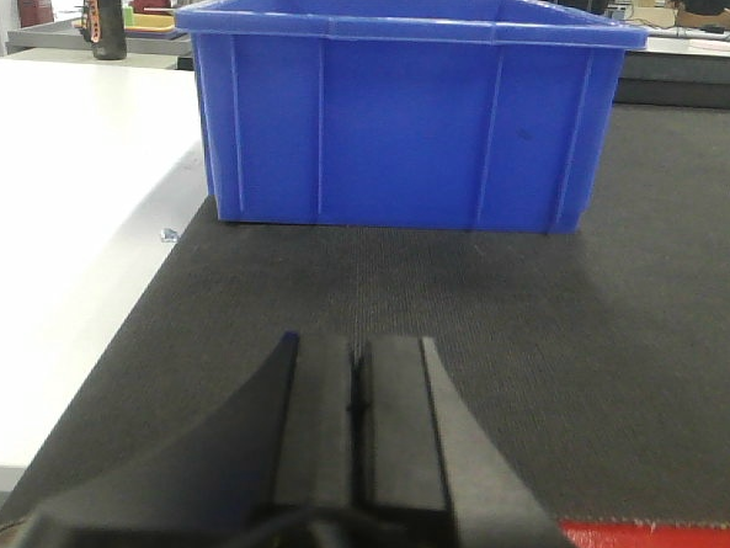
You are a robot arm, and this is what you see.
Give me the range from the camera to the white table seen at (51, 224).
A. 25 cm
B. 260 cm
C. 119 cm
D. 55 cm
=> D. 55 cm
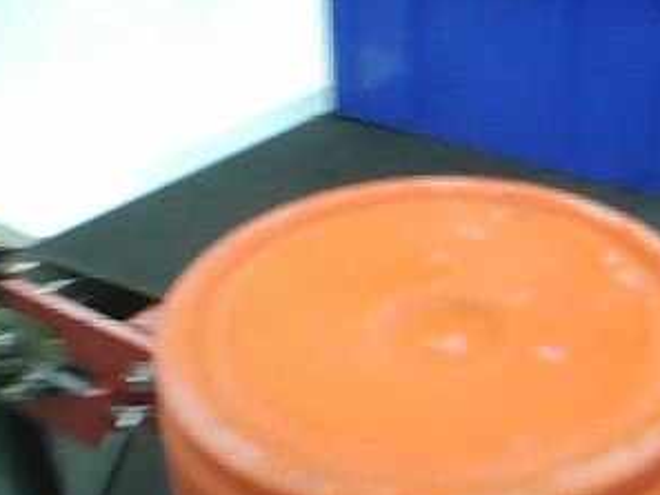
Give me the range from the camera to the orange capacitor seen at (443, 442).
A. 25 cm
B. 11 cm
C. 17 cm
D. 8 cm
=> D. 8 cm
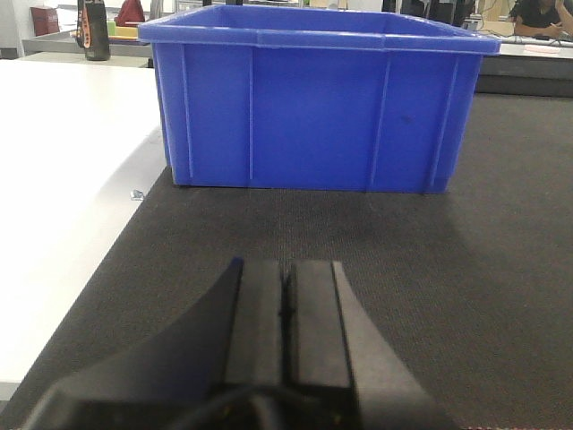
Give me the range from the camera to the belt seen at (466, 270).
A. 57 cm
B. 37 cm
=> B. 37 cm
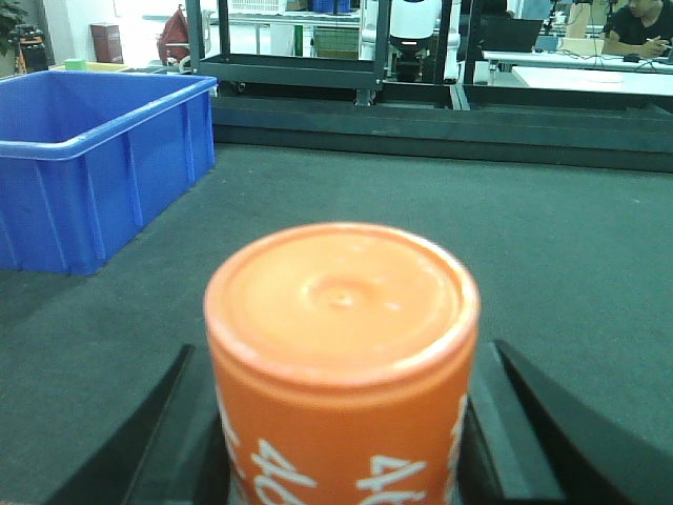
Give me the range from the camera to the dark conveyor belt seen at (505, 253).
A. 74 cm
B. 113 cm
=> A. 74 cm
